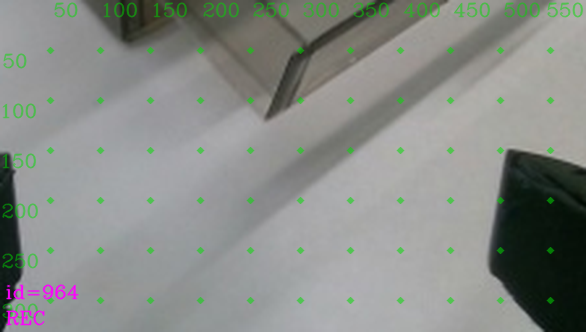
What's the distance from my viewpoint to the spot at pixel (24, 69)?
~0.191 meters
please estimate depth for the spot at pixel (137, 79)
~0.198 meters
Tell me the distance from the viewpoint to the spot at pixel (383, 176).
~0.199 meters
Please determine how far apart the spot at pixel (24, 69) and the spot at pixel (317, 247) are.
~0.119 meters
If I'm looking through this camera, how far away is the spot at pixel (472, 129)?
~0.216 meters
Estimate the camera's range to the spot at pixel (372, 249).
~0.185 meters
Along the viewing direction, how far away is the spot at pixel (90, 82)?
~0.193 meters
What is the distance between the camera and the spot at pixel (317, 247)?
~0.181 meters
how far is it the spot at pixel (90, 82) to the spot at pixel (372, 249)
~0.111 meters
